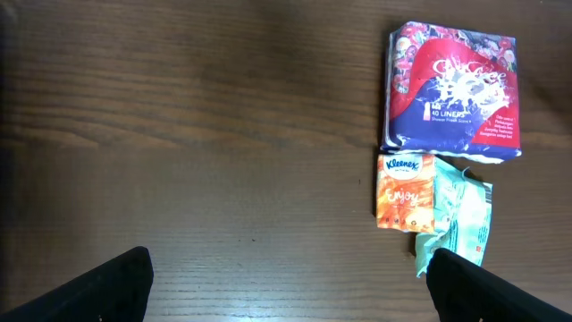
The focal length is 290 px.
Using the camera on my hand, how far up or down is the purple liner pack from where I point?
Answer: 4mm up
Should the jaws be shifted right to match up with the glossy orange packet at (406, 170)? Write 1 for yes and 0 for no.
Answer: 1
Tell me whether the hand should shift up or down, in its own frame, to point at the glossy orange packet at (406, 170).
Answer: Down
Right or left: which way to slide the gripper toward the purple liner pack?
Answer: Right
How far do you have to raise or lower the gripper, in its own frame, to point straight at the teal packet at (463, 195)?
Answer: 83mm down
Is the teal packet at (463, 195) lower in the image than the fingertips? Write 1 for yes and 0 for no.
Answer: 0
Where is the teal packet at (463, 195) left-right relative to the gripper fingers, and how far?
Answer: 174mm to the right
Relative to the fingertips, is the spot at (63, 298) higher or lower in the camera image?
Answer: Lower
